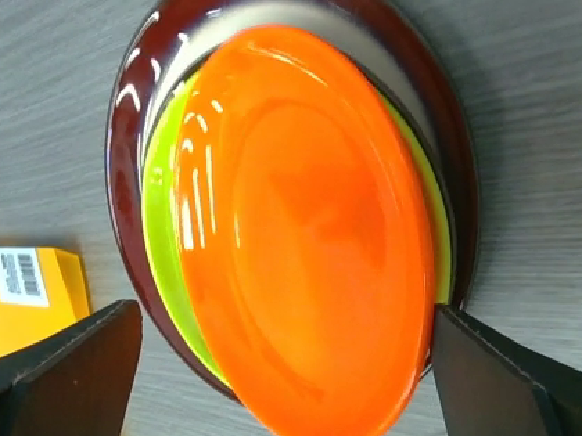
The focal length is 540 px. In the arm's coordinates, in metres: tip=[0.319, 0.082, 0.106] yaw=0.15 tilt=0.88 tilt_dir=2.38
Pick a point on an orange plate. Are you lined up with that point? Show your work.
Orange plate: at (304, 235)
Going straight down, the gripper lands at: (357, 280)
Gap right in the image ≈ -0.024 m
Gap up in the image ≈ 0.012 m
Image right, in the arm's axes = (cos(yaw), sin(yaw)) = (cos(0.15), sin(0.15)) = (0.989, 0.149)
Image up, in the arm's axes = (-sin(yaw), cos(yaw)) = (-0.149, 0.989)
Move = gap right · image right + gap up · image up = -0.024 · (0.989, 0.149) + 0.012 · (-0.149, 0.989) = (-0.026, 0.008) m
Target = tip + move = (0.319, 0.082) + (-0.026, 0.008) = (0.293, 0.090) m
Distance to move = √((-0.026)² + 0.008²) = 0.027 m
Lined up (within 0.02 m)? 0.027 ≥ 0.02, so no
